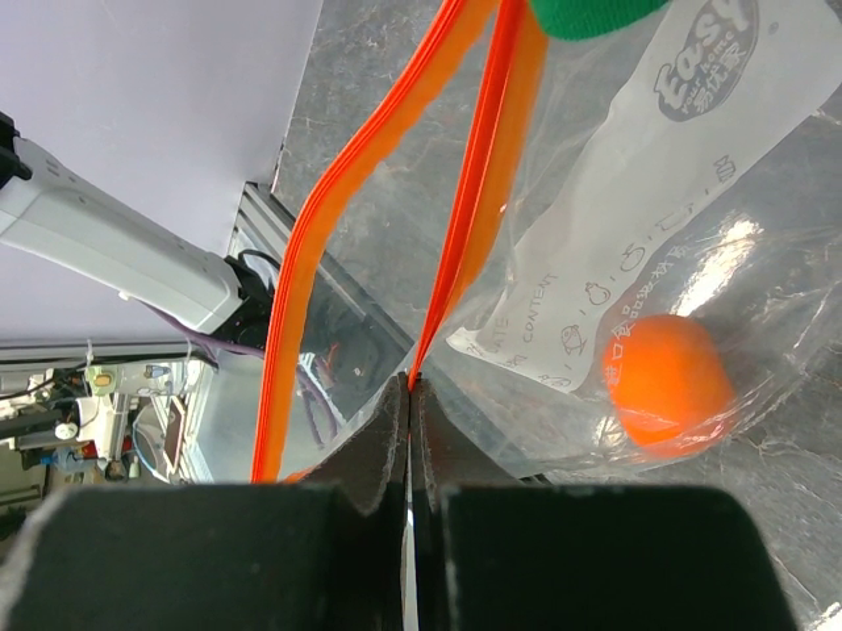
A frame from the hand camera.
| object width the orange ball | 0.06 meters. |
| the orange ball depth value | 0.30 meters. |
